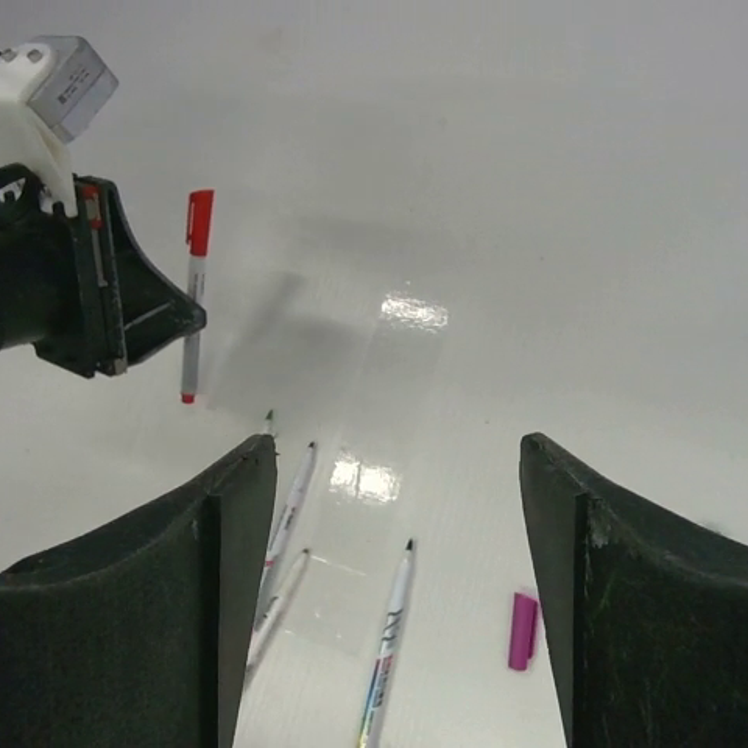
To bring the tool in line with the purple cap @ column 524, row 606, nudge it right.
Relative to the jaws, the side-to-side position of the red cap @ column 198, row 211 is 12 cm to the left.
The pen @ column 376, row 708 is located 27 cm from the end effector's fingertips.
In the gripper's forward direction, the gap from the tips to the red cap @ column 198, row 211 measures 24 cm.
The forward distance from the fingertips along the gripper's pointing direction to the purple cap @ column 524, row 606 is 4 cm.
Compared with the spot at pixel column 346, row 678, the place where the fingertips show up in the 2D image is higher.
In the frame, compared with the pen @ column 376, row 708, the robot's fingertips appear higher.
